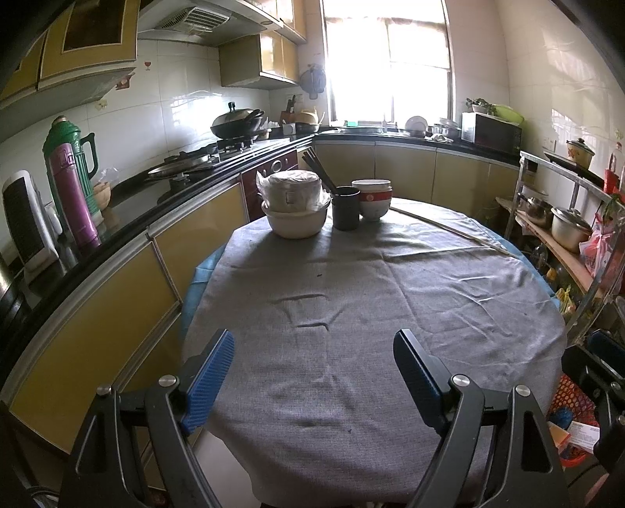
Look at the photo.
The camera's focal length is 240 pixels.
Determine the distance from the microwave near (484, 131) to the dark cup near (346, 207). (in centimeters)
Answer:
Around 158.4cm.
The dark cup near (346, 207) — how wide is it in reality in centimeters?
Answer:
Around 7.1cm.
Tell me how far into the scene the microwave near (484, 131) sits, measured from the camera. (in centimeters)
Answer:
Around 121.0cm.
